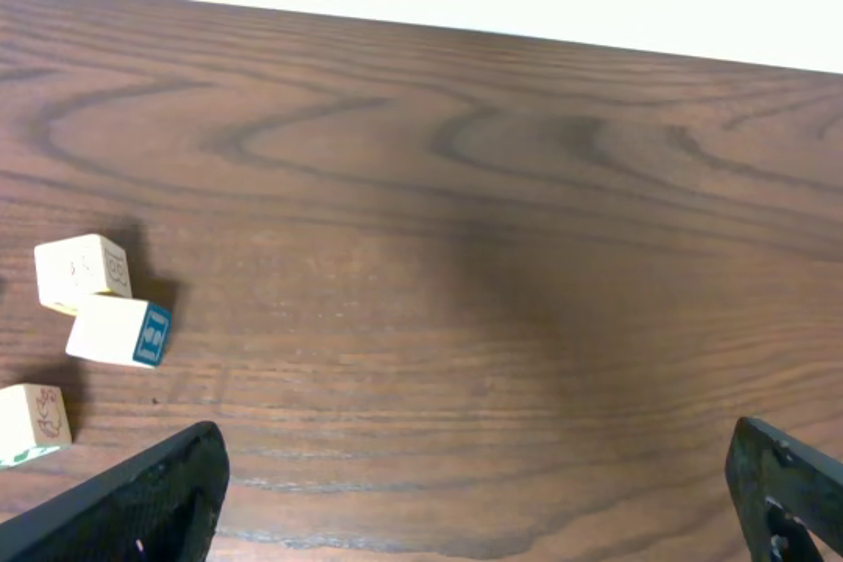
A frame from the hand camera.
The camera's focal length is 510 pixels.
- Forward gap along the gripper's axis between gripper tips and the block near 81,264? Give it in meters. Return JSON.
- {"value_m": 0.157}
- distance camera the blue-faced cube near 119,334
Give it in meters. Return JSON.
- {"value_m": 0.242}
- Is the block near 81,264 to your left, gripper-wise? Return JSON.
- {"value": true}
- how far is the blue-faced cube near 119,334 off the gripper centerline, left or right? Give it in meters. Return JSON. Use signs: + is left.
- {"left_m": 0.168}
